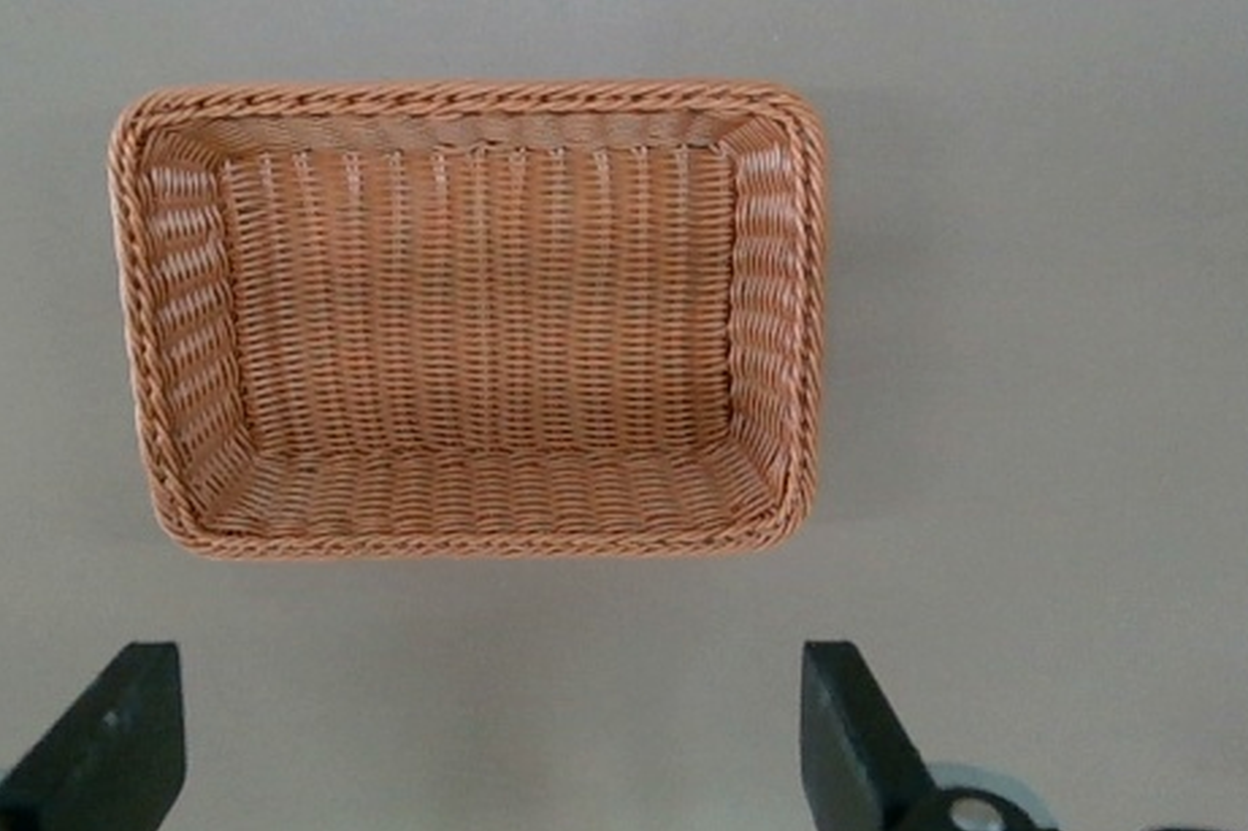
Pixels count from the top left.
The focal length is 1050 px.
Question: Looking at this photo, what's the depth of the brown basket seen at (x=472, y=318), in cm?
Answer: 57.9

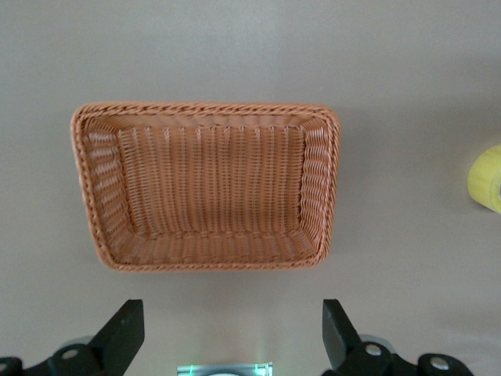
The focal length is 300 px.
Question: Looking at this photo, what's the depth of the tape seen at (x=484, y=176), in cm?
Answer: 47.0

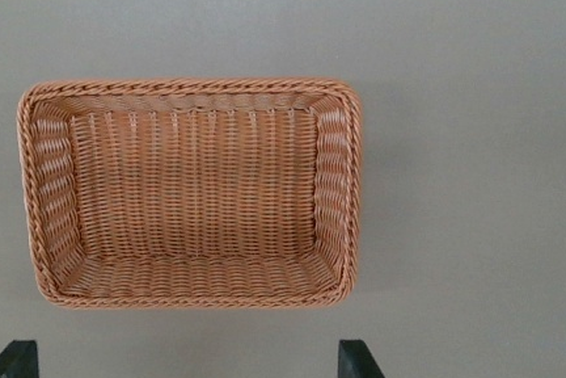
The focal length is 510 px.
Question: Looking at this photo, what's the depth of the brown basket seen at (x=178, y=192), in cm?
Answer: 58.0

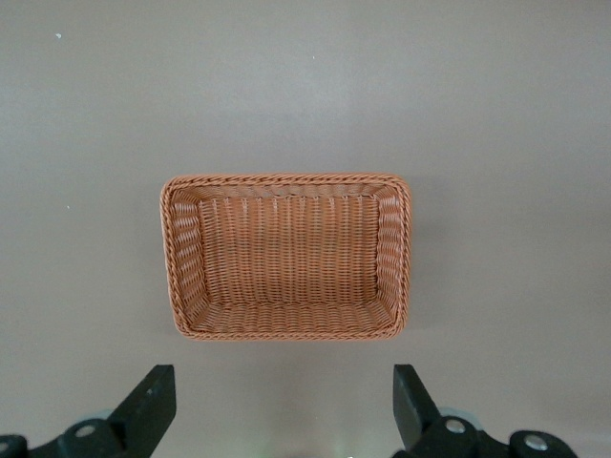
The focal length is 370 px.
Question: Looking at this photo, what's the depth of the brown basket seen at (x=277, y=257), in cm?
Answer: 58.0

